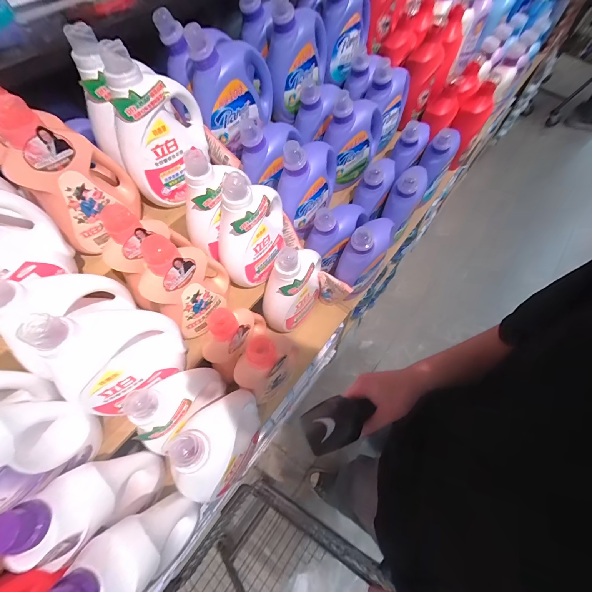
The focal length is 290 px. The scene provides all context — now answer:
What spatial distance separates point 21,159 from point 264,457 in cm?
138.2

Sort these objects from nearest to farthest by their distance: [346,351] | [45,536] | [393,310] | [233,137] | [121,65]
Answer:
[45,536] < [121,65] < [233,137] < [346,351] < [393,310]

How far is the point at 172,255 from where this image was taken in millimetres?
537

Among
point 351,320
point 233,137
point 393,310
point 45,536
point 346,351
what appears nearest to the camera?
point 45,536

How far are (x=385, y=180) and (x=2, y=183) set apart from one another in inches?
36.31

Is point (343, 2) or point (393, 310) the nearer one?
point (343, 2)

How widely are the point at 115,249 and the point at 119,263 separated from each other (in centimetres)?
3.1

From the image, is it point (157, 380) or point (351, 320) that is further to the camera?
point (351, 320)

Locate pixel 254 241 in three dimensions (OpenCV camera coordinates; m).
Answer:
(-0.096, -0.126, 0.681)

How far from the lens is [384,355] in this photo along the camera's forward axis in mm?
1670

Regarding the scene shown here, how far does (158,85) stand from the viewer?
57.4 cm

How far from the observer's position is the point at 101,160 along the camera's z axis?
2.003 ft

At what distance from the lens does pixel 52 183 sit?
21.08 inches

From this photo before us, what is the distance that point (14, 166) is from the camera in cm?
49.7

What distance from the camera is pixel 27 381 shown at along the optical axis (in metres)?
0.559

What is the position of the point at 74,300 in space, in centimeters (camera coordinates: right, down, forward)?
(-40.9, 0.7, 54.2)

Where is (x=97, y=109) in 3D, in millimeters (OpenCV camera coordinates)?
(-426, -401, 630)

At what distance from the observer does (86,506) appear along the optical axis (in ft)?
1.562

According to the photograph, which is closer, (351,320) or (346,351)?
(351,320)

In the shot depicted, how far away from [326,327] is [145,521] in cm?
62.6

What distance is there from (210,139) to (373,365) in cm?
142.1

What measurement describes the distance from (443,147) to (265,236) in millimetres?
762

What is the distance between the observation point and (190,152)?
60.3cm
